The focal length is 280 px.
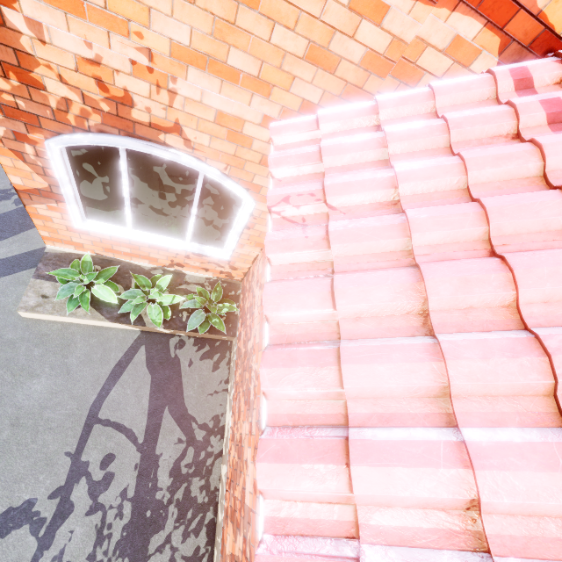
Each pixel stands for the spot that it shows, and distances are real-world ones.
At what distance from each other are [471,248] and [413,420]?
36.8 inches

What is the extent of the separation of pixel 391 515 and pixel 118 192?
362cm

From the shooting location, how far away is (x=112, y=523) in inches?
131

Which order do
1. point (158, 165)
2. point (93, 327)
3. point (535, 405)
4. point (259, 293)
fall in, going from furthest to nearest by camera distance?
point (93, 327) > point (259, 293) > point (158, 165) > point (535, 405)

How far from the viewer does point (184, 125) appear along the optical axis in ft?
7.98

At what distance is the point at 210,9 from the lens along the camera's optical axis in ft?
5.78

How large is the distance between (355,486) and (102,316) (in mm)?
4073

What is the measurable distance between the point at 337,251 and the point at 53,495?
4277mm

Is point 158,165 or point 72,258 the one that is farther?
point 72,258

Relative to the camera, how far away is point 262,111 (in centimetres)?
233

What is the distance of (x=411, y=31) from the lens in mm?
1853

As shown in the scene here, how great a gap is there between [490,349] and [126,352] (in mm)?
4400

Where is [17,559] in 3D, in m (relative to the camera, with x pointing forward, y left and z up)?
(2.94, 2.76, -2.92)

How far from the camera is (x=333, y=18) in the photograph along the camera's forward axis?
1.79 meters

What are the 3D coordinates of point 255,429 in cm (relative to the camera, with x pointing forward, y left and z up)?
(299, 27, -158)

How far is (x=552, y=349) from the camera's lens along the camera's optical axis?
1.12 m

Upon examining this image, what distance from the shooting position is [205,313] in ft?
14.7

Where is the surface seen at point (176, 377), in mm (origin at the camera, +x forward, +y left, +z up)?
(4258, 1590, -1457)

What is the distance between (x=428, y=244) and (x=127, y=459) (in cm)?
429

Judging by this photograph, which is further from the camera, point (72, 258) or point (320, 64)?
point (72, 258)

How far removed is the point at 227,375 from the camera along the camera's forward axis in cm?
456

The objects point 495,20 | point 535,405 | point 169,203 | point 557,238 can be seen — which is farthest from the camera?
point 169,203

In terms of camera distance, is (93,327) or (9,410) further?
(93,327)
